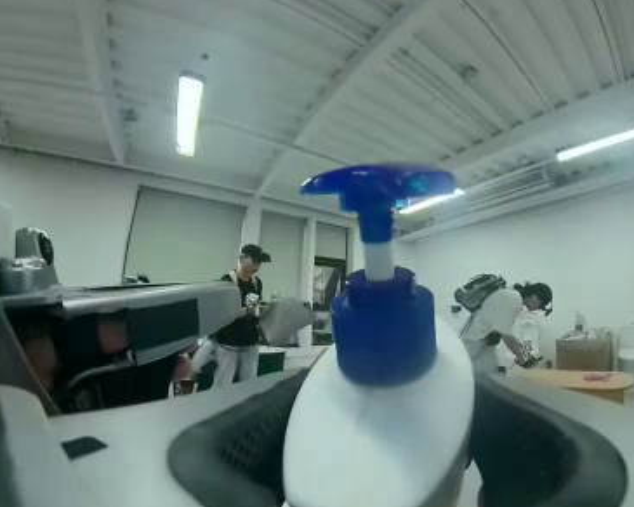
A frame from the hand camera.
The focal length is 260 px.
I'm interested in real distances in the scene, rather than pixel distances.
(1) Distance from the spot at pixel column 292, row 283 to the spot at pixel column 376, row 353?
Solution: About 13.7 ft.
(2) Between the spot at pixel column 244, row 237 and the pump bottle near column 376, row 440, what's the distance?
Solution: About 13.2 ft.
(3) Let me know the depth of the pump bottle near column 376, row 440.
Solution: About 0.2 ft.
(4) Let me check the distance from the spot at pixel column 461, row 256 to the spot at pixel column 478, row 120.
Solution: About 8.3 ft.
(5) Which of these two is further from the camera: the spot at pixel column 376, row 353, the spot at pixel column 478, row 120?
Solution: The spot at pixel column 478, row 120.
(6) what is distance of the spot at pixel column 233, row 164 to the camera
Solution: About 11.4 ft.
